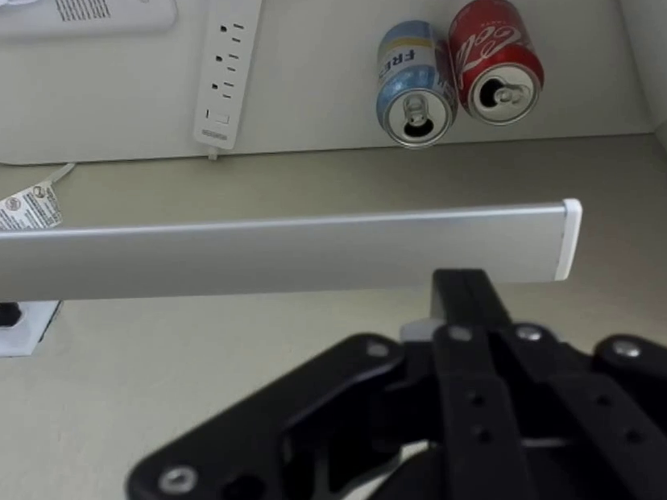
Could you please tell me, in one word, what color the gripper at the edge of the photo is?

Black

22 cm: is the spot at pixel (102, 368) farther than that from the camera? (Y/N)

Y.

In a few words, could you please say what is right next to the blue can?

A red Coca-Cola can

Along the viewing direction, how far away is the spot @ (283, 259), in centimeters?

Roughly 21.3 cm.

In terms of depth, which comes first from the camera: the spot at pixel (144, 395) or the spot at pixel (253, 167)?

The spot at pixel (144, 395).

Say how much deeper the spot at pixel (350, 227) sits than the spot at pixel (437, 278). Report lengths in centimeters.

Roughly 4.1 cm.

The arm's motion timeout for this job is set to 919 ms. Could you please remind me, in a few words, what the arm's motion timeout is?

919 ms

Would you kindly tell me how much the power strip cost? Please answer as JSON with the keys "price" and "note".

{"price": null, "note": "The price can't be told from the photo."}

